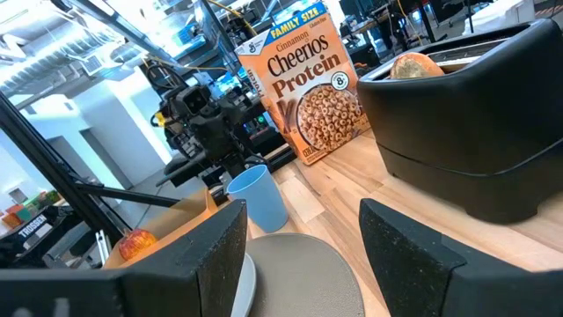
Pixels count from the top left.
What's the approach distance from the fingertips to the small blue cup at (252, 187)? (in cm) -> About 32.6 cm.
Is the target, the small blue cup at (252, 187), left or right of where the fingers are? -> Left.
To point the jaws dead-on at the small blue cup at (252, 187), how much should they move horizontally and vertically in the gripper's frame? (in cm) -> Left: 5.5 cm and down: 15.1 cm.
